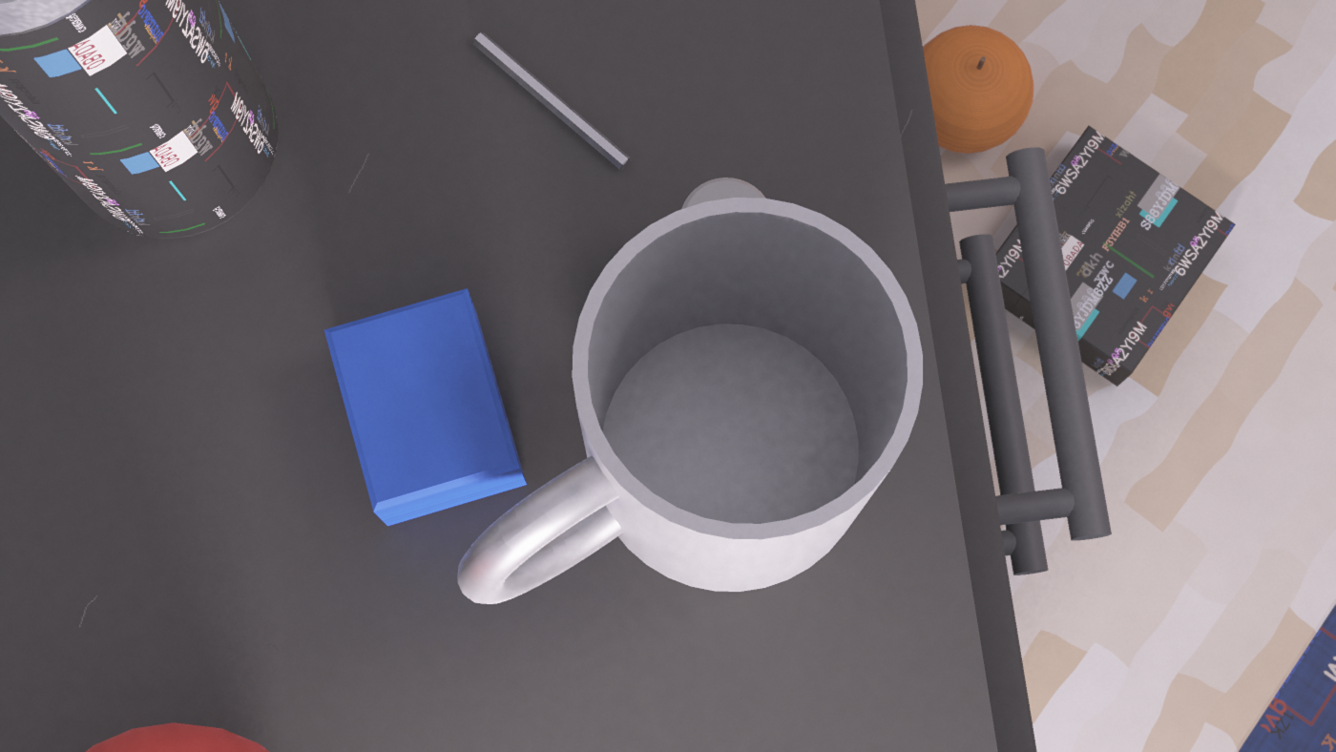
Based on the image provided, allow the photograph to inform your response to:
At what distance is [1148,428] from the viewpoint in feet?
2.888

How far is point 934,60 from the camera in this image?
2.846 ft

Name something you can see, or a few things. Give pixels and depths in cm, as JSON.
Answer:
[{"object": "box", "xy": [1118, 252], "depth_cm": 86.9}]

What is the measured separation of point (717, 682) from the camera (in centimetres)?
43.9

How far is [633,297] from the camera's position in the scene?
1.285 ft

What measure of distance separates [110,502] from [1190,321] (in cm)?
59.1

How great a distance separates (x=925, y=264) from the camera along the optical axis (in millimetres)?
475

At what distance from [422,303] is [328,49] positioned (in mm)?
83

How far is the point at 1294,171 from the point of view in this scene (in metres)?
0.909

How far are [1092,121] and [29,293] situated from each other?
59.4 centimetres

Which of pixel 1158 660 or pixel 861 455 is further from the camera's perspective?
pixel 1158 660

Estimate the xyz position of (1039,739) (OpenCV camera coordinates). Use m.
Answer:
(0.170, 0.166, 0.848)

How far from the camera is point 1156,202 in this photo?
2.869ft

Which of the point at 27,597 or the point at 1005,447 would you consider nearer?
the point at 27,597

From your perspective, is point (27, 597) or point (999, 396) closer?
point (27, 597)

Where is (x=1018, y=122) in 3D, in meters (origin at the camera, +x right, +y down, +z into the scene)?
(0.165, -0.119, 0.875)

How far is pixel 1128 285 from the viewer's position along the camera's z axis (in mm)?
866

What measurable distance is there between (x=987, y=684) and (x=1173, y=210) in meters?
0.488
